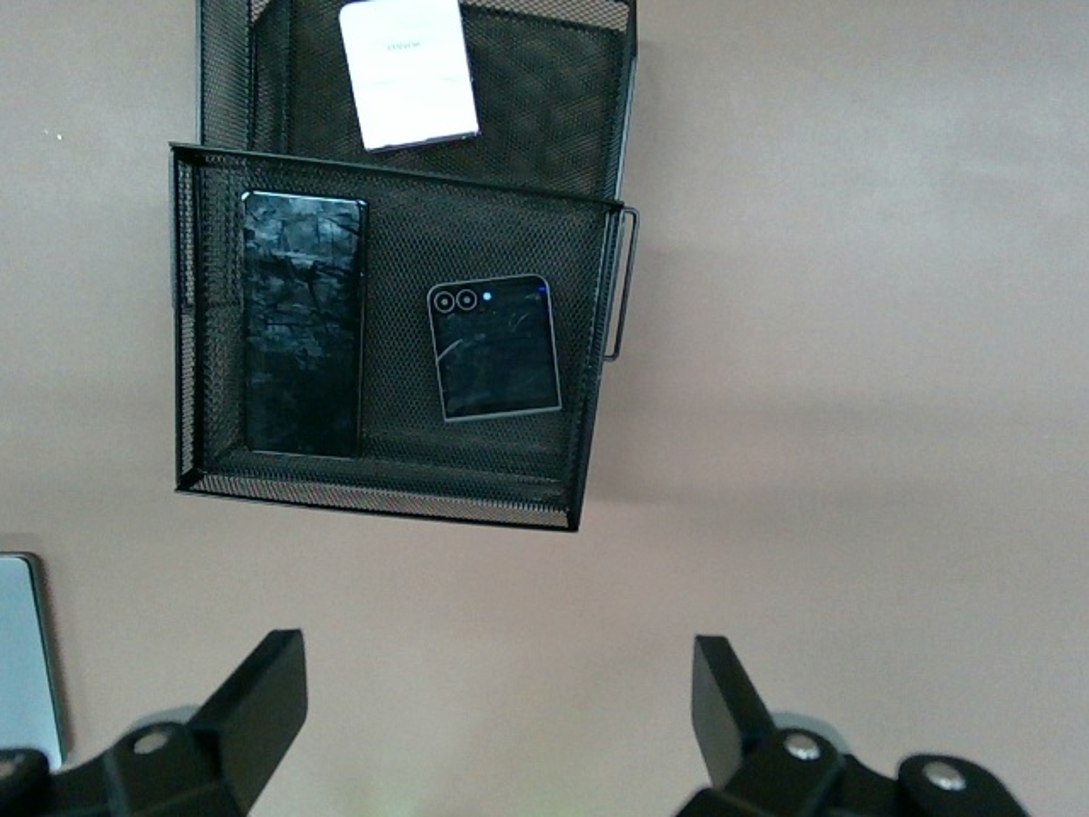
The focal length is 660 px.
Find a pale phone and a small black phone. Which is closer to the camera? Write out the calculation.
Pale phone: pixel (410, 72), depth: about 43.7 cm
Small black phone: pixel (496, 349), depth: about 38.7 cm
Compare the depths: 38.7 < 43.7
Closer: small black phone
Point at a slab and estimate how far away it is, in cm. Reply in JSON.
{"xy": [303, 325], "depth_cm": 39.6}
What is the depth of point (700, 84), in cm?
48.9
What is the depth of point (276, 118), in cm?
46.9
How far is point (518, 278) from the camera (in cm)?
38.0
